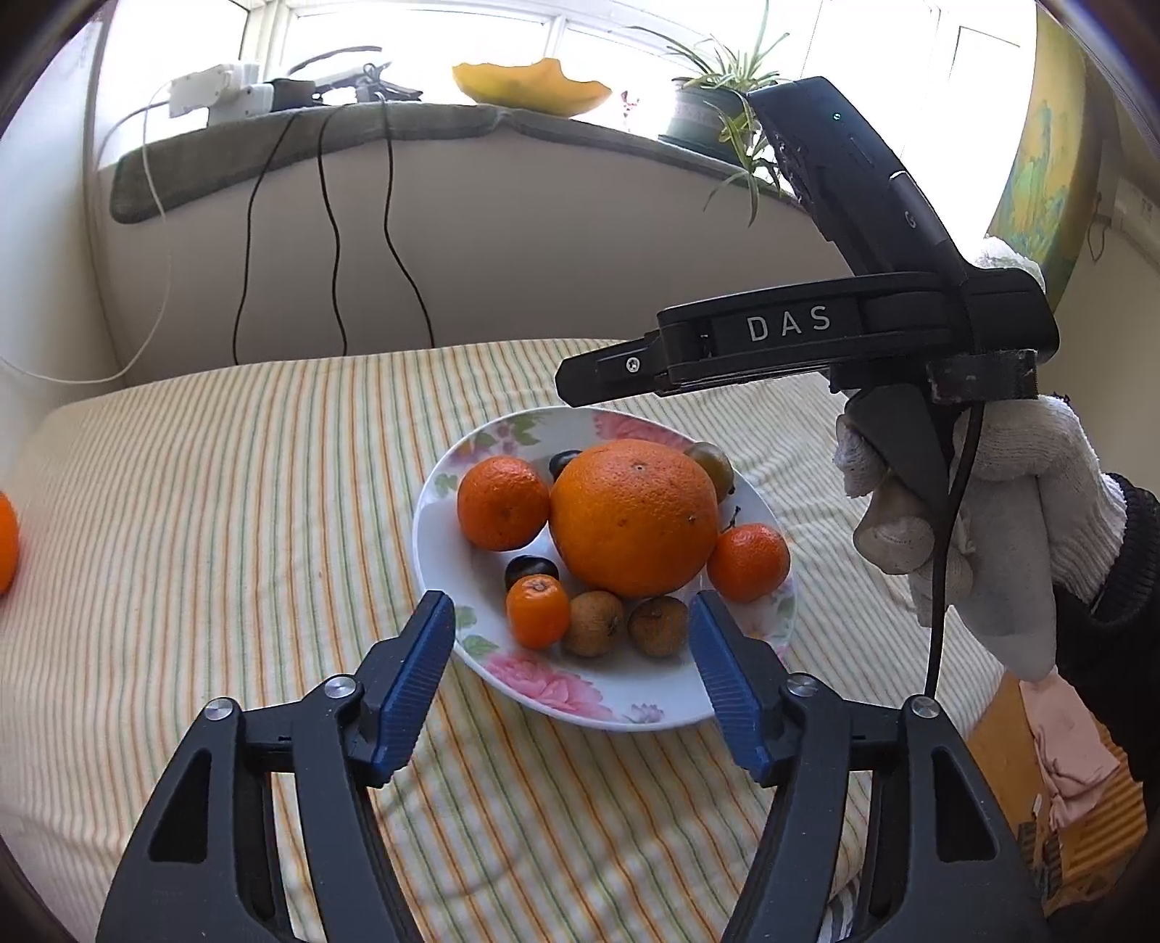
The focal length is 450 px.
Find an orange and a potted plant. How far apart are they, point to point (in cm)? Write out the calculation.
Orange: at (634, 508), depth ≈ 16.5 cm
Potted plant: at (707, 109), depth ≈ 39.9 cm
Difference in the image plane ≈ 50.1 cm
Depth difference = 39.9 - 16.5 = 23.4 cm
Distance = √(difference in the image plane² + depth difference²) = √(50.1² + 23.4²) = 55.3 cm
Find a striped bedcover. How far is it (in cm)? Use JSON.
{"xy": [215, 528], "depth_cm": 17.7}
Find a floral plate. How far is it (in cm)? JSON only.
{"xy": [622, 689], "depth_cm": 15.0}
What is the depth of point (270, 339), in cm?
37.5
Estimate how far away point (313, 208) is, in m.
0.308
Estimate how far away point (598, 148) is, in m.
0.377
